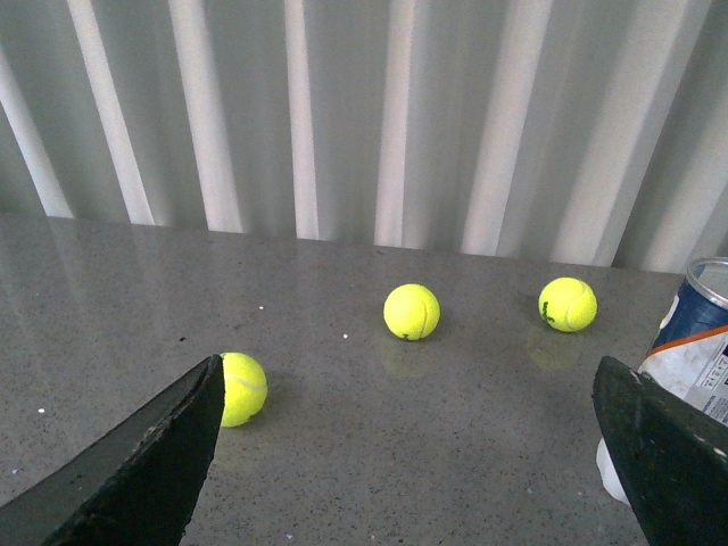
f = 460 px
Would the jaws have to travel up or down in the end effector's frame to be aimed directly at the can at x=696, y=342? down
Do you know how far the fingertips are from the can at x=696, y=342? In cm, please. ~28.8 cm
